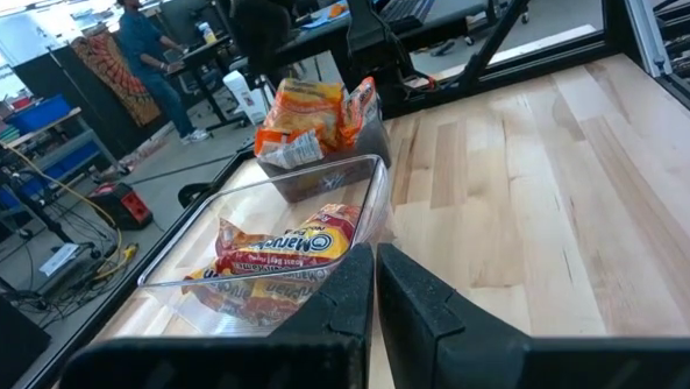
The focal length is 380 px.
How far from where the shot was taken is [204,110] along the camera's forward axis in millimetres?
5296

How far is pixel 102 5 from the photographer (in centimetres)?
488.9

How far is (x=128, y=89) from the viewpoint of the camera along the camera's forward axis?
204.50 inches

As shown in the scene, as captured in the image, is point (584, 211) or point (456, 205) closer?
point (584, 211)

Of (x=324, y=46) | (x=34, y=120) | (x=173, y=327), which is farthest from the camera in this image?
(x=34, y=120)

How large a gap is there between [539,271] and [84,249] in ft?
11.627

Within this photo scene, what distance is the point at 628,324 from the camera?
25.2 cm

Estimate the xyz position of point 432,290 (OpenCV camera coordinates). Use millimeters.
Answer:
(17, 19, 75)

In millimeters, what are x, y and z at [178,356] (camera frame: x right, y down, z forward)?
(-16, 15, 35)

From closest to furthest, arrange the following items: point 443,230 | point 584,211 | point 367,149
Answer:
point 584,211 < point 443,230 < point 367,149

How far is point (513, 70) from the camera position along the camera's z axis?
615mm

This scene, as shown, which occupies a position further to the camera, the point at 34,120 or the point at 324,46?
the point at 34,120

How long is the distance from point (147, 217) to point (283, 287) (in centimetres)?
331.2

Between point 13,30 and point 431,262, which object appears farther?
point 13,30

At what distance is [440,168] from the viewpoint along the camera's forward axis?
50.0 centimetres

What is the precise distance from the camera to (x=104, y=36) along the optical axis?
499.3cm

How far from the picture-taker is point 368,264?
0.089 m

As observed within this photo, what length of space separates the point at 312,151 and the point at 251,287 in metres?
0.242

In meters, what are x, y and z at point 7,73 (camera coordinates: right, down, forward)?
(-3.758, -1.341, 4.092)

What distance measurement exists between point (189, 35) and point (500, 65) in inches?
168.43

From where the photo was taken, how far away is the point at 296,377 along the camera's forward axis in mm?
36

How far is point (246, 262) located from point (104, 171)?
5.321m

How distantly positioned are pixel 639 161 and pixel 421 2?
2.749 feet
